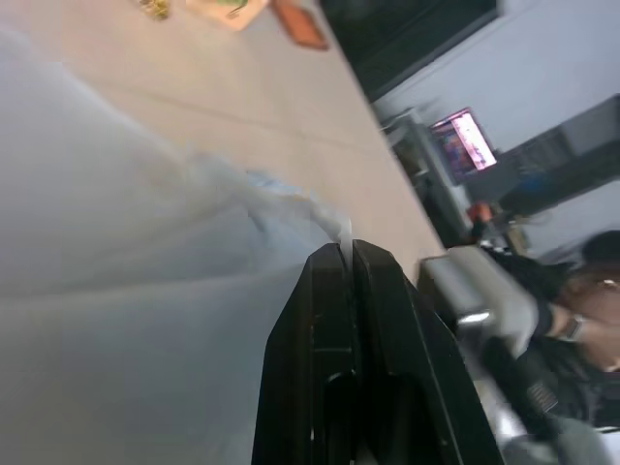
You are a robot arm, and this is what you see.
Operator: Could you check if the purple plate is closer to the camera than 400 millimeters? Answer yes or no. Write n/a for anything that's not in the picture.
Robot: n/a
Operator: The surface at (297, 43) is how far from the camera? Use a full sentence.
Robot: The camera sees the surface at (297, 43) at a depth of 543 millimeters.
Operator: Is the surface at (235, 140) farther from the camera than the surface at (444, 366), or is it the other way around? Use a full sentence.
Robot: Of the pair the surface at (235, 140) and the surface at (444, 366), the one farther out is the surface at (235, 140).
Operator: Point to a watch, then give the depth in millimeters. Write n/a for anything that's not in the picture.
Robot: (577, 327), 809 millimeters
